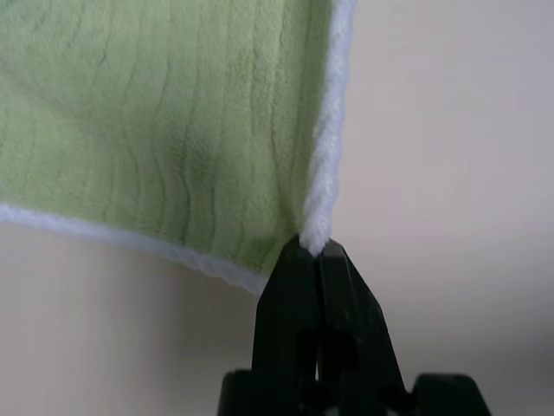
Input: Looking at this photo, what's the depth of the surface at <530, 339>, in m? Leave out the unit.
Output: 0.189
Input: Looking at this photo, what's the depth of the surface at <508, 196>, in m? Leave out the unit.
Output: 0.177
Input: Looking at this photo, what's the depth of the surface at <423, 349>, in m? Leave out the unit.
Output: 0.189
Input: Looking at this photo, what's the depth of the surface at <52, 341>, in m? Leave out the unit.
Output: 0.189
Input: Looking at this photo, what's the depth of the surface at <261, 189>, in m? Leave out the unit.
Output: 0.153
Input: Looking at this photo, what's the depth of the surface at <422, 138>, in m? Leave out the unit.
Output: 0.172
